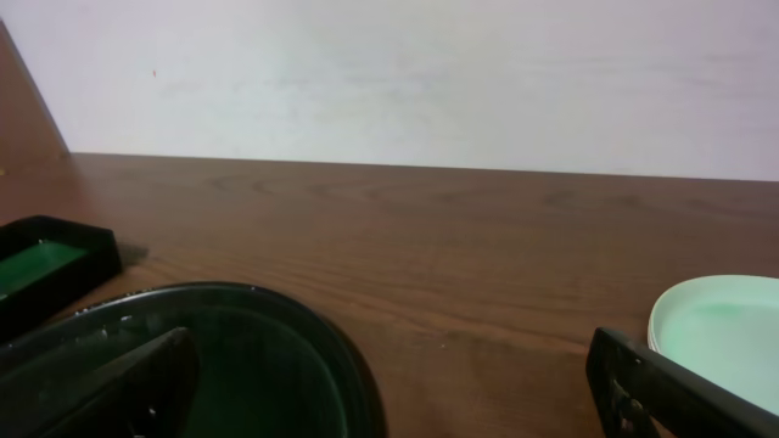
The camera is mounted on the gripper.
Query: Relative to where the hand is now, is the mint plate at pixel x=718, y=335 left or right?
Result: right
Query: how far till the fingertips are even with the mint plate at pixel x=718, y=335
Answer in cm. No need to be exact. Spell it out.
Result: sixteen centimetres
